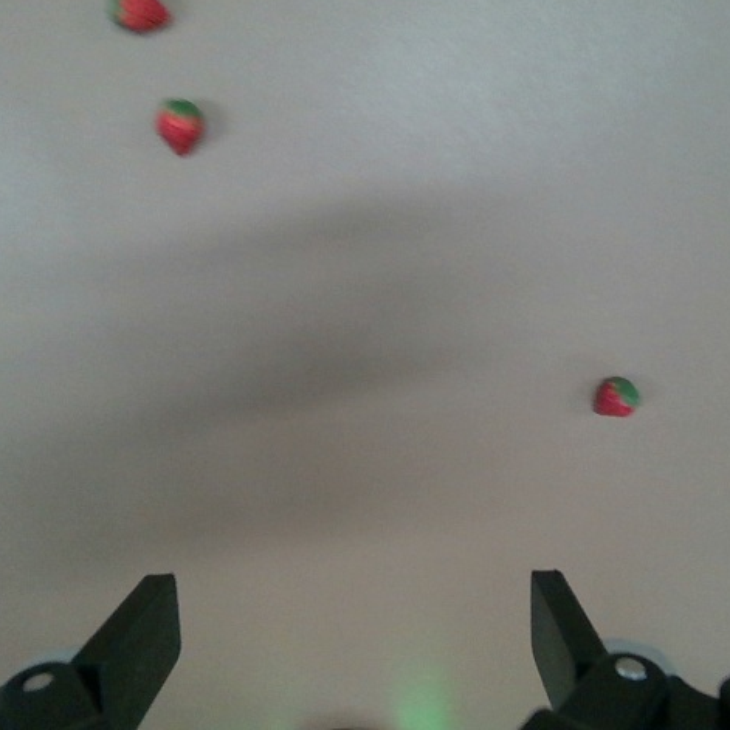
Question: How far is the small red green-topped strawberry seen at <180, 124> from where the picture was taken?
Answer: ~426 mm.

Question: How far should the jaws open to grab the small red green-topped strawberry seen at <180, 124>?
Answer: ~34 mm.

